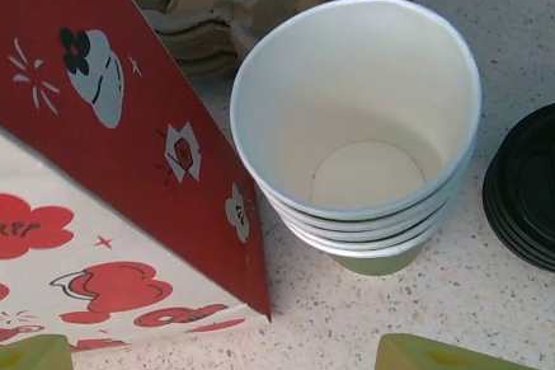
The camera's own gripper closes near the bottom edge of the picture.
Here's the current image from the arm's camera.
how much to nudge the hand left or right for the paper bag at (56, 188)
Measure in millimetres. Left by 49 millimetres
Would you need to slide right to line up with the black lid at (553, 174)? Yes
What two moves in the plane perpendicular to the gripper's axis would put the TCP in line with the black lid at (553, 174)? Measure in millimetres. Right by 185 millimetres, then down by 49 millimetres
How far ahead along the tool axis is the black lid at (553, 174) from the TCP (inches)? Approx. 7.0 inches
